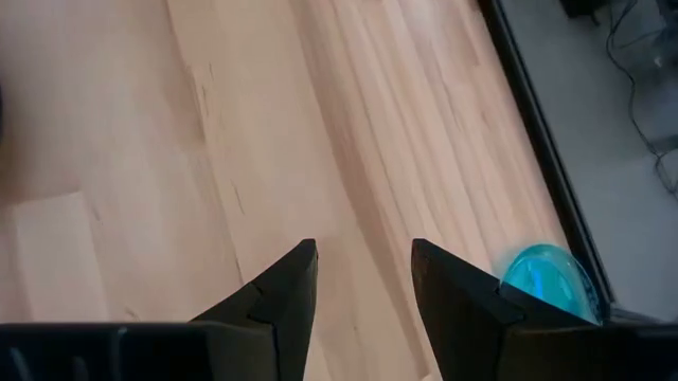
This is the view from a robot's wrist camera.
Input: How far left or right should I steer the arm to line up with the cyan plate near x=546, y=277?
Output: Right by 0.240 metres
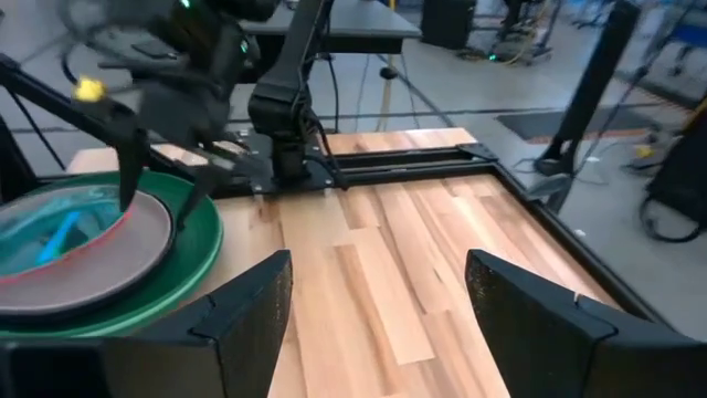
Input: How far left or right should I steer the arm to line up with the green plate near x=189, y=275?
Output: Left by 0.182 metres
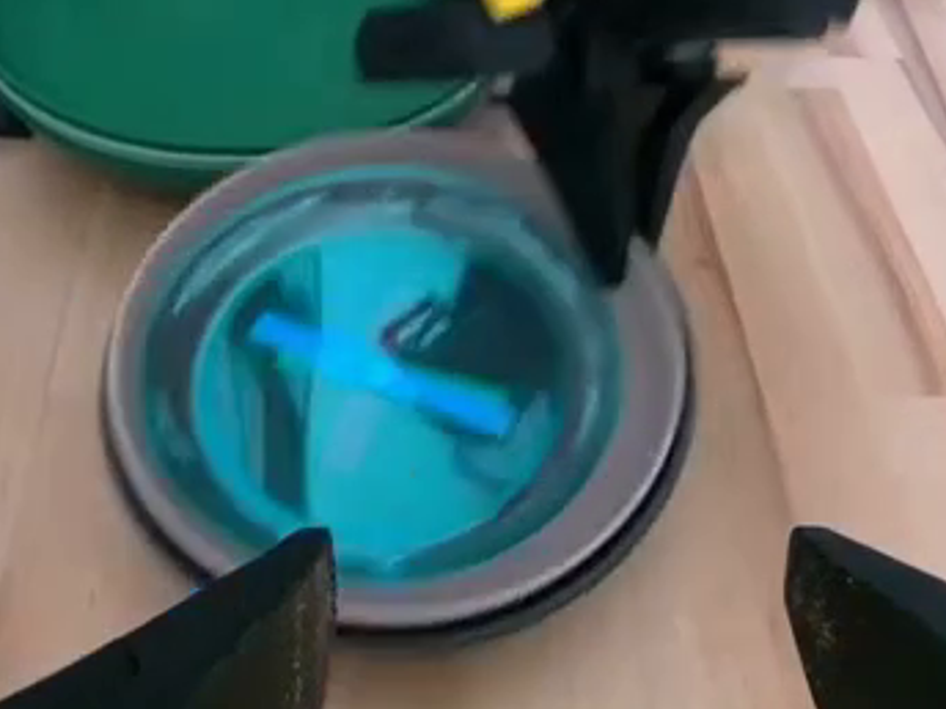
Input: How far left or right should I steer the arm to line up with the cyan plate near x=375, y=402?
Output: Left by 0.049 metres
